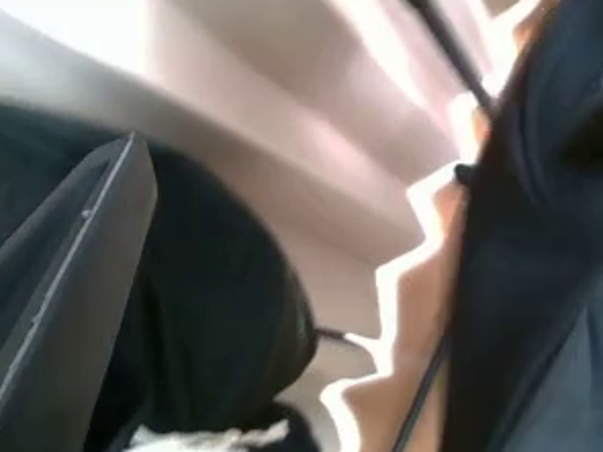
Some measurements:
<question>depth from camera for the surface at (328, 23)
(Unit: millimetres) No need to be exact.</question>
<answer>846</answer>
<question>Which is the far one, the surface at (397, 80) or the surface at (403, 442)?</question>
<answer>surface at (403, 442)</answer>
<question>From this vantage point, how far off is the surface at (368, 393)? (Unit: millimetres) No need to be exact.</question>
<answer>1363</answer>
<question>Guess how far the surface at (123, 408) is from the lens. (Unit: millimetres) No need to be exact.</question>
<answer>416</answer>
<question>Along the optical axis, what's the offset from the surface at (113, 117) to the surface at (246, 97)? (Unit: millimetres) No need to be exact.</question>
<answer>153</answer>
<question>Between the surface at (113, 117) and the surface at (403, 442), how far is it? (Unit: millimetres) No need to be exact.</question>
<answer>919</answer>
